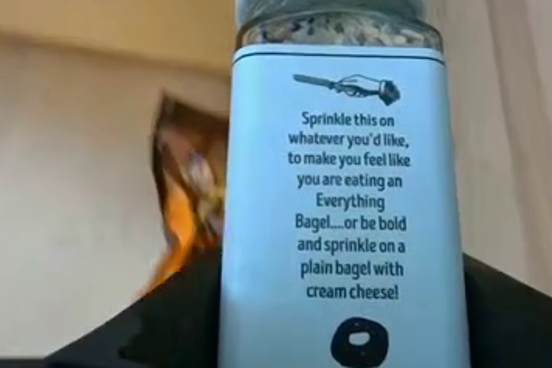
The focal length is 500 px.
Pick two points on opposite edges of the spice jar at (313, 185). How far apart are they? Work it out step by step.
Actual size ≈ 4.1 cm
Edges: (228, 186), (453, 185)
Size in pixels = √((453 − 228)² + (186 − 185)²) = 225 px
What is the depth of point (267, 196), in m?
0.09
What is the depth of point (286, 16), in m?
0.10
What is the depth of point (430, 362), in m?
0.08
